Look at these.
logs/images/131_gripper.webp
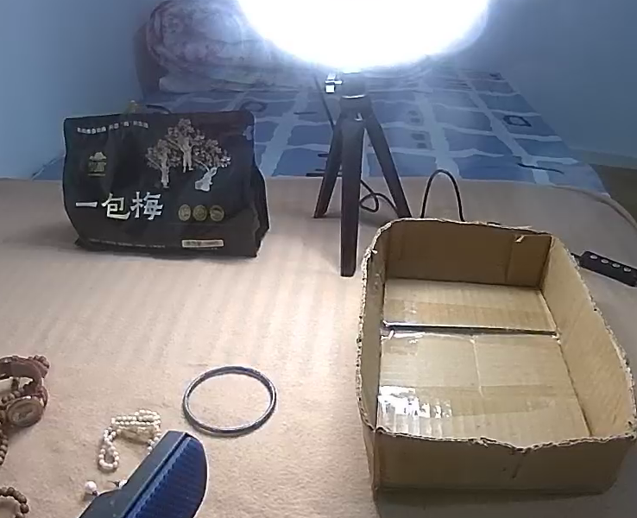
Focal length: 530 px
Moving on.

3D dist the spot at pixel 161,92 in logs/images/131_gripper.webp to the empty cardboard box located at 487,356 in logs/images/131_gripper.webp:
115 centimeters
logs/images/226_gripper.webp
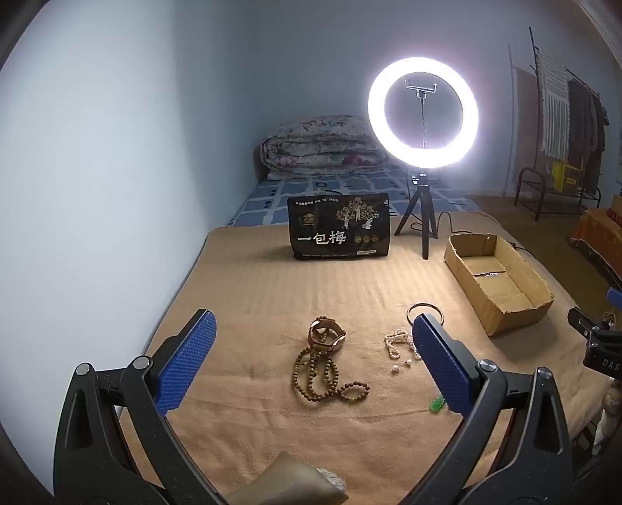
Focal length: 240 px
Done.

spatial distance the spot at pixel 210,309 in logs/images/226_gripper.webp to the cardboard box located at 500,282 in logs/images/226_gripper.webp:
63 centimeters
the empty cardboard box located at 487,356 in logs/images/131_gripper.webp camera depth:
41 centimeters
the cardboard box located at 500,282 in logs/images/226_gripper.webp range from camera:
41 centimeters
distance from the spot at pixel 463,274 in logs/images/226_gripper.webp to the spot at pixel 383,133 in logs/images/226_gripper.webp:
34 centimeters
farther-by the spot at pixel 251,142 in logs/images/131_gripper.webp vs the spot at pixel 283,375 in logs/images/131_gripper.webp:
12 centimeters
